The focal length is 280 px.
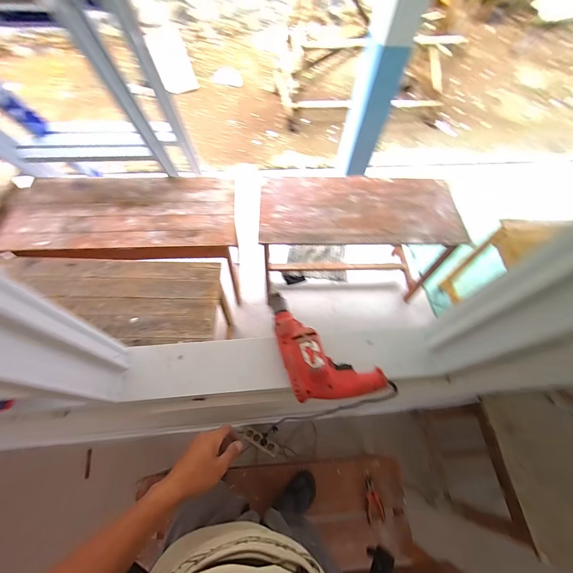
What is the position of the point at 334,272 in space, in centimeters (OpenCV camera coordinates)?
(34.0, -9.7, 203.1)

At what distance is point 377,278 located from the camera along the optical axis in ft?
6.686

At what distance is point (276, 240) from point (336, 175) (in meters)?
0.845

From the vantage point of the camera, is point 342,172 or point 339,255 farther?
point 339,255

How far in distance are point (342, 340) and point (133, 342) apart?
1.306 m

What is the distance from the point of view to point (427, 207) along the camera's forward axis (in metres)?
1.486

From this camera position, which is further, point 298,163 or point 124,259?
point 298,163

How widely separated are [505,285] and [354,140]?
151.0 centimetres

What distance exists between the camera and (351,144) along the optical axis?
1.680 meters

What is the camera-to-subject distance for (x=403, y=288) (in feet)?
6.594

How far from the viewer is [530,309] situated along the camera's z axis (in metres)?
0.373

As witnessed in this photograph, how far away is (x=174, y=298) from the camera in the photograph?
117.6cm

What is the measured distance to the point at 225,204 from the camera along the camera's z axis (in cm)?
143.8

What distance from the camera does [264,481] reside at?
1167 millimetres

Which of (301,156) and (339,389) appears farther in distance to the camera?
(301,156)

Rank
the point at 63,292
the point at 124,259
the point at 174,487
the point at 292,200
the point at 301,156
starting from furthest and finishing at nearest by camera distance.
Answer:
the point at 301,156
the point at 292,200
the point at 124,259
the point at 63,292
the point at 174,487

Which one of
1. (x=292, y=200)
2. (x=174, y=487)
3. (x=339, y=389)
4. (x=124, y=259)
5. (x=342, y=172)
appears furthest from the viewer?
(x=342, y=172)

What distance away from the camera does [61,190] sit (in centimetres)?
136.0

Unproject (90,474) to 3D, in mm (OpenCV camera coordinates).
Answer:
(-976, 934, 1417)

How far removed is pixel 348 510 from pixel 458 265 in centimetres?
148.9

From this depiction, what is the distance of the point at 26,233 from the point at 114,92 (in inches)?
29.90

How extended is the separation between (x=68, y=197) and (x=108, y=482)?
1427 mm

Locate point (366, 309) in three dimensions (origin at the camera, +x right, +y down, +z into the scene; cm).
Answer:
(52.2, 14.9, 185.6)
